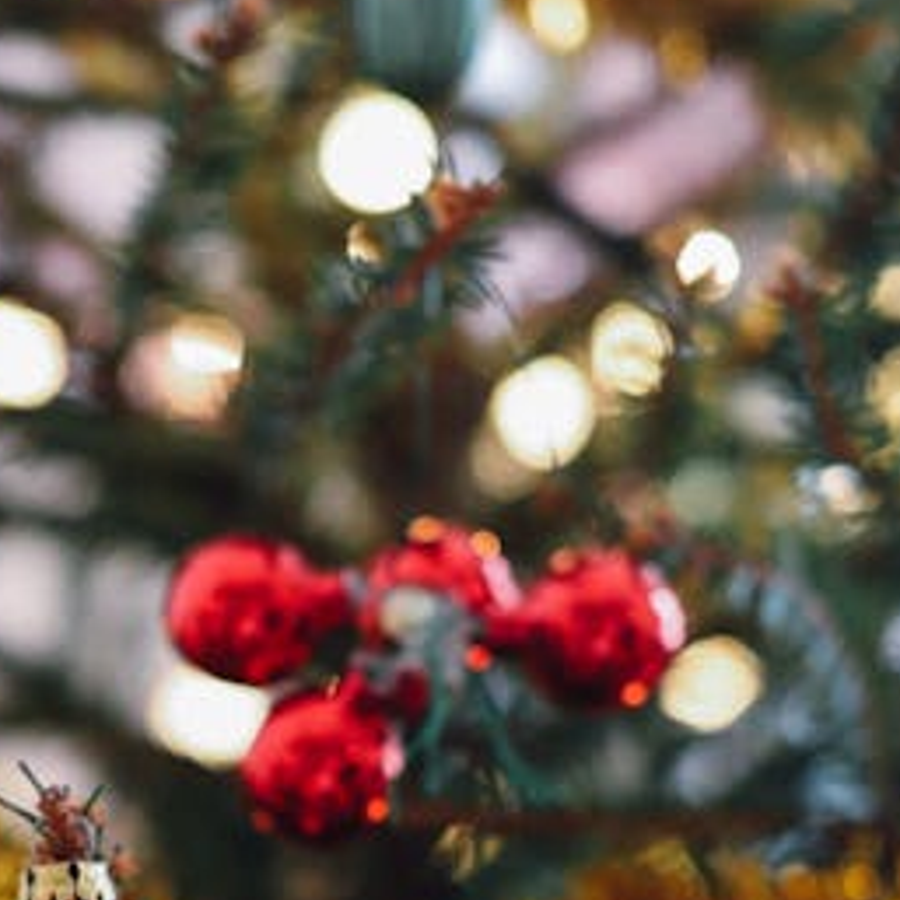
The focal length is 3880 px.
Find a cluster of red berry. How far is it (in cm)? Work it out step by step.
Pixel: (383, 646)
Opposite edges: (197, 667), (681, 607)
Size in pixels = √((681 - 197)² + (667 - 607)²) = 488 px
Actual size ≈ 8.0 cm
Depth = focal length × actual size / size in pixels = 3880 × 8.0 / 488 = 63.6 cm
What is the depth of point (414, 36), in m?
0.700
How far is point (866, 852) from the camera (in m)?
0.732
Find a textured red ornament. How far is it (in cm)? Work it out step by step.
Pixel: (253, 607)
Opposite edges: (166, 607), (348, 611)
Size in pixels = √((348 - 166)² + (611 - 607)²) = 182 px
Actual size ≈ 3.0 cm
Depth = focal length × actual size / size in pixels = 3880 × 3.0 / 182 = 64.0 cm
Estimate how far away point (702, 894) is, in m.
0.761
